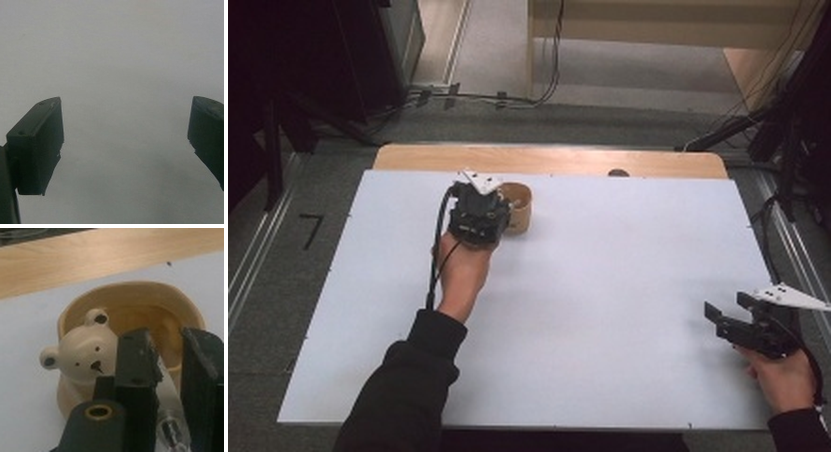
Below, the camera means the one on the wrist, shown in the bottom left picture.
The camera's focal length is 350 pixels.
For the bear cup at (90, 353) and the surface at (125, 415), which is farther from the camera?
The bear cup at (90, 353).

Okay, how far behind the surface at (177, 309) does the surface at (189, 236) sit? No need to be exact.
7 in.

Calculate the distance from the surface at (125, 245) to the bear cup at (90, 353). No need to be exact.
10 in.

